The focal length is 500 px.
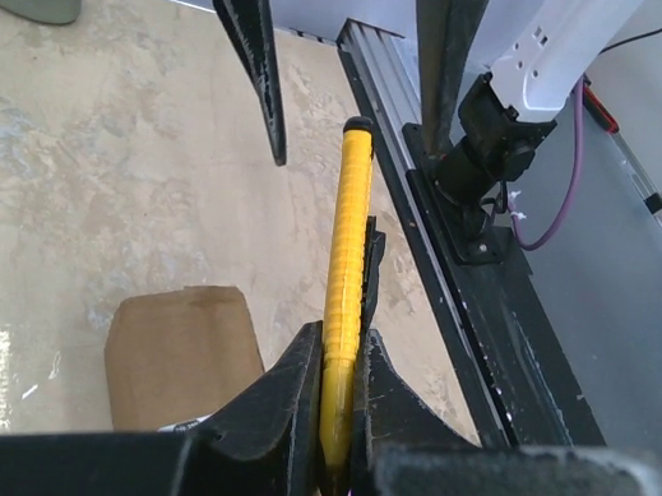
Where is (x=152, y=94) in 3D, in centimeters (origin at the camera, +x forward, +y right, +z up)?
(46.9, -16.3, 14.0)

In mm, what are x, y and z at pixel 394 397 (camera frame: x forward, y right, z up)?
(90, 12, -27)

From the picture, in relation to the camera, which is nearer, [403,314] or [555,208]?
[403,314]

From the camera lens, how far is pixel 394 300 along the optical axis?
46.2 cm

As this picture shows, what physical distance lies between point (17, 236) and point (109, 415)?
0.137 metres

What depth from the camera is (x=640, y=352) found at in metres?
0.577

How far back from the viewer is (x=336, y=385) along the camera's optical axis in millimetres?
112

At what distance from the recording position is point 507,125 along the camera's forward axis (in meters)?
0.451

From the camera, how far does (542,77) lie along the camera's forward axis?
1.351 ft

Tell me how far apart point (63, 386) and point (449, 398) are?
29.4 cm

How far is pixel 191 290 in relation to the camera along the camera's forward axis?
288 millimetres

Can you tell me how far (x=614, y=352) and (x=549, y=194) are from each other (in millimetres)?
238

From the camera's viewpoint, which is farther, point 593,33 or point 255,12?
point 593,33

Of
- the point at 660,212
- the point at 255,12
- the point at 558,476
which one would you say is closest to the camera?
the point at 558,476

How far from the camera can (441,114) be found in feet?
0.609

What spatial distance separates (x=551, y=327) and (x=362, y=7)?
0.487 meters

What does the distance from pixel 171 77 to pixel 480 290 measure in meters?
0.375

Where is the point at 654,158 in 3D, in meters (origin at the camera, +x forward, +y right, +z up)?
(1.692, 1.162, 0.321)

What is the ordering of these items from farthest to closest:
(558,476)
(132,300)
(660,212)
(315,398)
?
(660,212) > (132,300) > (315,398) > (558,476)

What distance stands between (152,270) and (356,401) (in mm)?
315

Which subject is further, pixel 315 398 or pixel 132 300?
pixel 132 300

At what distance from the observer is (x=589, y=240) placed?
2.193 feet

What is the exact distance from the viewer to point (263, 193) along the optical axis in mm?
463
